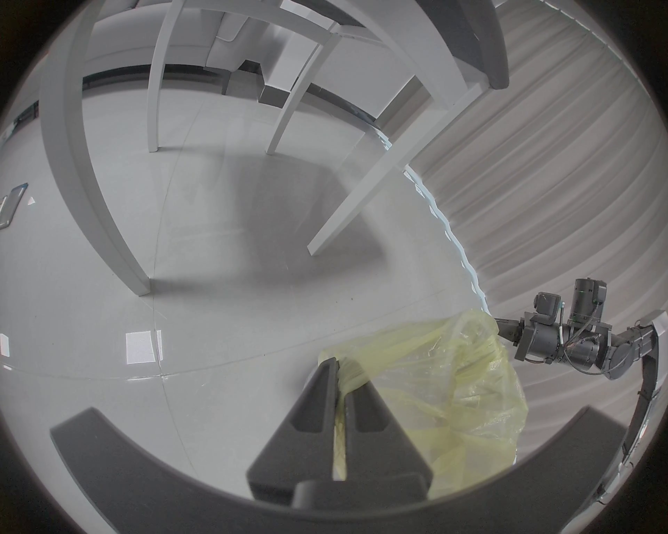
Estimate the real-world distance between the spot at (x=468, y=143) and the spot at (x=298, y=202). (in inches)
Straight line: 54.7 in.
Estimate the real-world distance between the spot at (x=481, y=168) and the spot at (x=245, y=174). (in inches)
Straight line: 56.7 in.
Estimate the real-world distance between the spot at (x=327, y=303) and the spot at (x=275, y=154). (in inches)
Straight line: 19.5 in.
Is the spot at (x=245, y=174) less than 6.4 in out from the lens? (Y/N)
N.
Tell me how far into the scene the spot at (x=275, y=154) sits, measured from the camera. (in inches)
About 19.8 in.
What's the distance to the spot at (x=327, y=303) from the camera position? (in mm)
About 373 mm from the camera.
